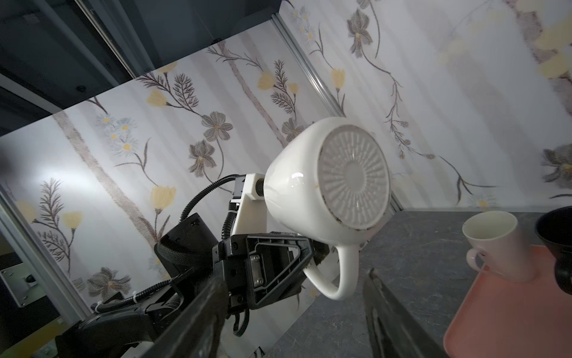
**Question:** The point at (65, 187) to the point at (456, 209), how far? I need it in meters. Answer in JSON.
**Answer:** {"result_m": 1.21}

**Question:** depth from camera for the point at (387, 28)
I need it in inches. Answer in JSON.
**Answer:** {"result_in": 22}

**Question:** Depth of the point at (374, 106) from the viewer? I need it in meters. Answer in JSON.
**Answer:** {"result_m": 0.73}

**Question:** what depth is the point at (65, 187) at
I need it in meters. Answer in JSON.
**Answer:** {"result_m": 0.59}

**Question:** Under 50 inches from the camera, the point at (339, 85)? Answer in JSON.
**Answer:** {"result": true}

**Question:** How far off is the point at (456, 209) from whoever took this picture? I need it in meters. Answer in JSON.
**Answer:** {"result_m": 0.67}

